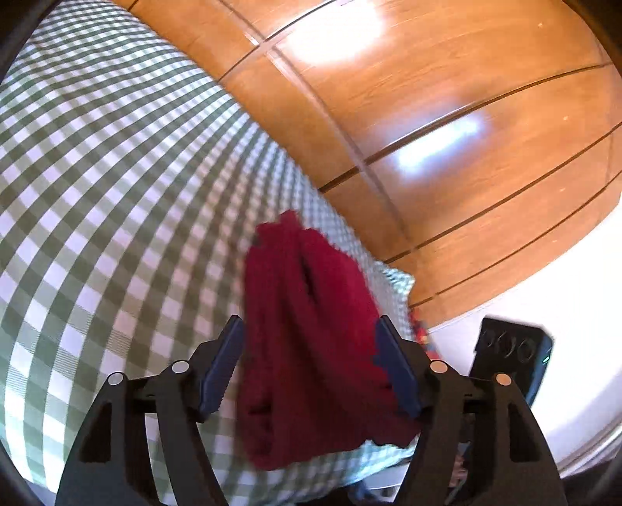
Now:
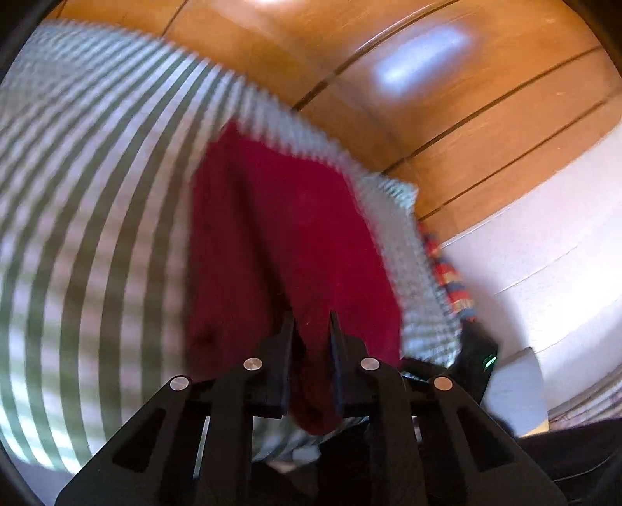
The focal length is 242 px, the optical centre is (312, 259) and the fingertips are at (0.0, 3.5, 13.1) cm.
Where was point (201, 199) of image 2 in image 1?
[260, 283]
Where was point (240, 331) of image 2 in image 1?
[291, 410]
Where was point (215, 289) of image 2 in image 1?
[271, 371]
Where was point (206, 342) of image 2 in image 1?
[262, 413]
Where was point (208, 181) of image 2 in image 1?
[267, 266]
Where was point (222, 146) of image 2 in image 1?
[287, 233]
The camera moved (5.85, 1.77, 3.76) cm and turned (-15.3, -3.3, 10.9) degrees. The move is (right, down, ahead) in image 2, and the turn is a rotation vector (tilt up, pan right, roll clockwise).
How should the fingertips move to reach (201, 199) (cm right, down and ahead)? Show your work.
Same point in image 1: (260, 283)
Lens distortion: too large to triangulate
Depth ~ 19.9 cm
Right of the camera ~ -10.1 cm
Down from the camera ~ -5.4 cm
Offset = (right, down, depth) - fingertips = (-10.1, -5.4, 19.9) - (0.0, 3.5, 13.1) = (-10.1, -8.9, 6.8) cm
Between the fingers? no
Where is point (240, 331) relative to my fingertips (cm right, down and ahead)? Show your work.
Same point in image 1: (291, 410)
Lens distortion: large, but it has little effect on this depth
With the camera's turn undone = (291, 410) rotated by (15.3, 3.3, -10.9) degrees = (326, 332)
Parallax in x = 326 - 240 = 86 px
Pixels from centre = 326 - 312 = 14 px
Depth = (focal length * move right - pixels from centre * move ahead) / parallax = (242 * 5.85 - 14 * 3.76) / 86 = (1415.7 - 52.64) / 86 = 1363.06 / 86 = 15.8 cm
Right of the camera ~ -5.0 cm
Down from the camera ~ 5.0 cm
Offset = (right, down, depth) - fingertips = (-5.0, 5.0, 15.8) - (0.0, 3.5, 13.1) = (-5.0, 1.5, 2.7) cm
Between the fingers? no
